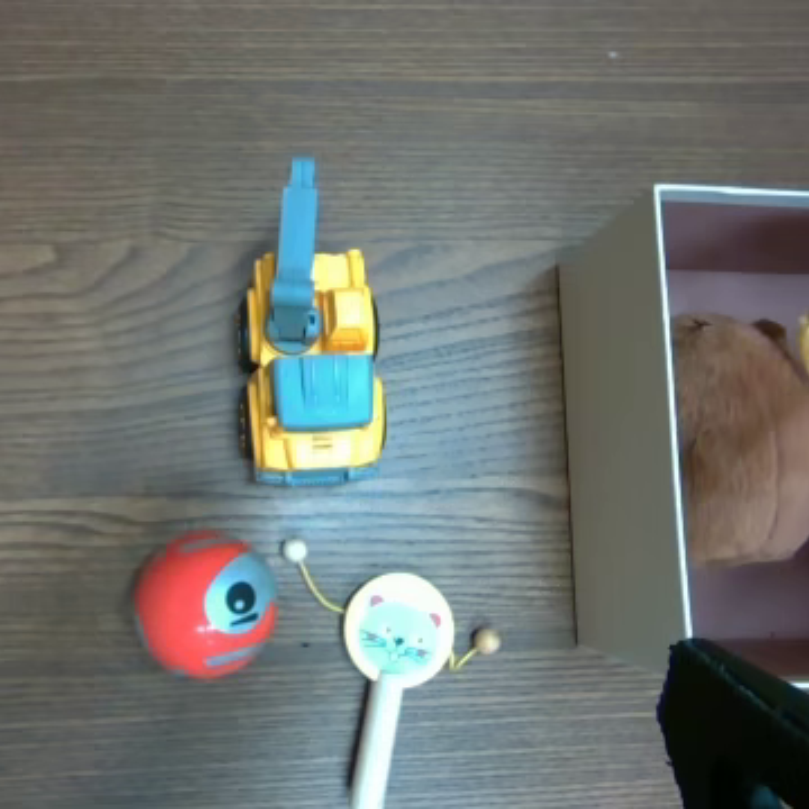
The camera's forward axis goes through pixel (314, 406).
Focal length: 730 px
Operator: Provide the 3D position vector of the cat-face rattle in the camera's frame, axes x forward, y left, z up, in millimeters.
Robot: (330, -38, -99)
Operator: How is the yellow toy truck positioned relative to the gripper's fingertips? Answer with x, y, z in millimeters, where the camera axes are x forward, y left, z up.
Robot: (188, 2, 66)
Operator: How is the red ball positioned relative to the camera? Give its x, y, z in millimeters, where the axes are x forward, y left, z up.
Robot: (281, 41, -67)
